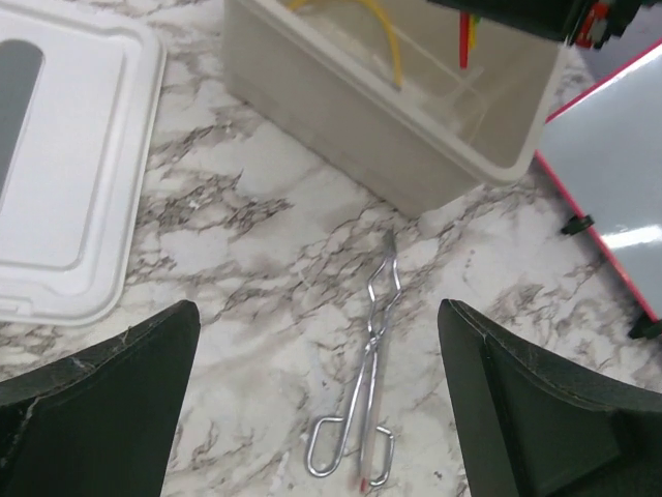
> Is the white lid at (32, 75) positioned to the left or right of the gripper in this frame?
Confirmed: left.
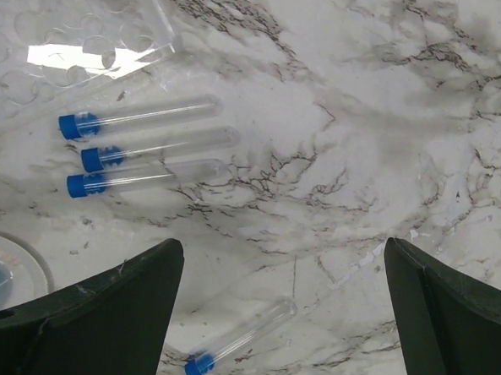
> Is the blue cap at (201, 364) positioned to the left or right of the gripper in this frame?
Confirmed: left.
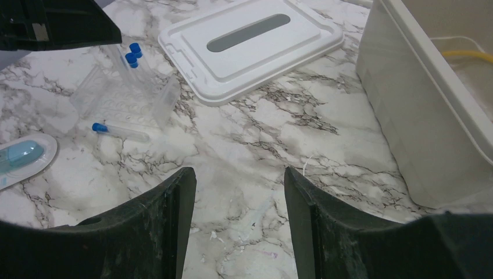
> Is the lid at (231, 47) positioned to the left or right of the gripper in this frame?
Confirmed: left.
